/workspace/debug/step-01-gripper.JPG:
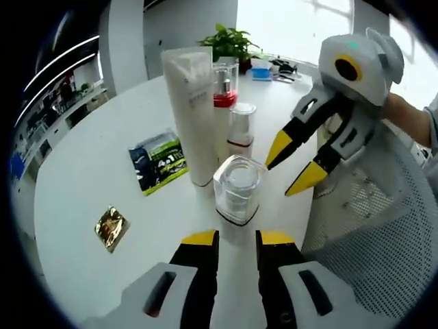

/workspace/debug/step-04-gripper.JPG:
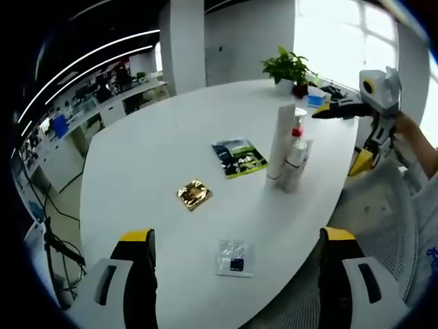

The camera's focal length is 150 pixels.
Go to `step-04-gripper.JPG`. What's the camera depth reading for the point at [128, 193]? 309 mm
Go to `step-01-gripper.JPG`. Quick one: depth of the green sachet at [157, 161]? 250 mm
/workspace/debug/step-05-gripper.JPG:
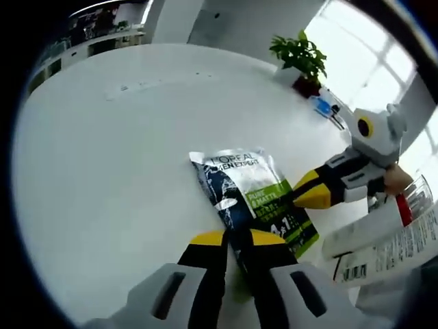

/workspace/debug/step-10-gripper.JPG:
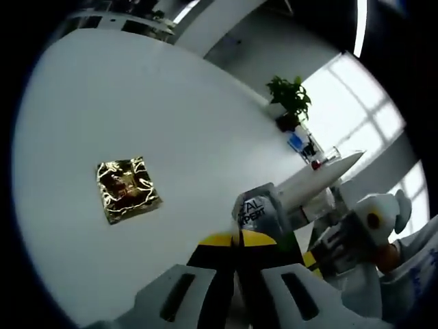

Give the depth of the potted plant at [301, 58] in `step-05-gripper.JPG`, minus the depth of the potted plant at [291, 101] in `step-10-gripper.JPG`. -317 mm
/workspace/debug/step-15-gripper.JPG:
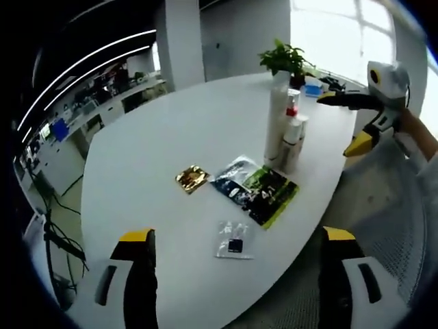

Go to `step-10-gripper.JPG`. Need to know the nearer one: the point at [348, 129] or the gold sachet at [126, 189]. the gold sachet at [126, 189]
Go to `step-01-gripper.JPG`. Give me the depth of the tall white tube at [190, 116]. 112 mm
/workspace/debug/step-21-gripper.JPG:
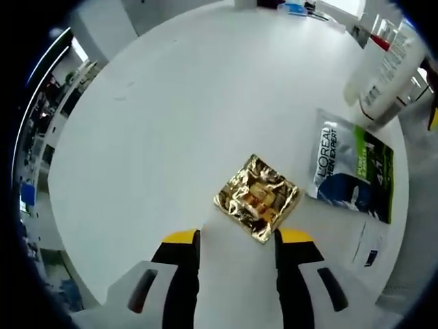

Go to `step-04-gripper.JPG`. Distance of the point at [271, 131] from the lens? 509 mm
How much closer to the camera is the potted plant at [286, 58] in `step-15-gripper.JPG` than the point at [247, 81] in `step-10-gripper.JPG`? 1612 mm
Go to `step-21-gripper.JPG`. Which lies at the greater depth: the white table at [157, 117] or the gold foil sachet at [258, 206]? the white table
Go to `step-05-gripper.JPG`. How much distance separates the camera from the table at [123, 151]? 125 mm
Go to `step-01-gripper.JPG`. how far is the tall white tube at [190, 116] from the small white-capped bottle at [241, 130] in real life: 59 mm
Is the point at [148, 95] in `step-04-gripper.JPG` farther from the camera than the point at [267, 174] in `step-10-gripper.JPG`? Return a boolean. true
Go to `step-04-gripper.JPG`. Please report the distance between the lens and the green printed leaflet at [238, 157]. 395 mm
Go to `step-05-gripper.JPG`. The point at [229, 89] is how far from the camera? 308 mm
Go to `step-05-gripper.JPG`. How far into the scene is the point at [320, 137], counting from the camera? 388 mm
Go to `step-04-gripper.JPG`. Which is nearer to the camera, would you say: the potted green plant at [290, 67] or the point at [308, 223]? the point at [308, 223]
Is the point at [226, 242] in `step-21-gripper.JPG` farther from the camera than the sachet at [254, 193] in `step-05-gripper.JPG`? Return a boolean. false
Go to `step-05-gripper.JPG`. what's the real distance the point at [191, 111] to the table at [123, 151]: 122 mm
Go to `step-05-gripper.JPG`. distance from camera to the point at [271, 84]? 531 mm
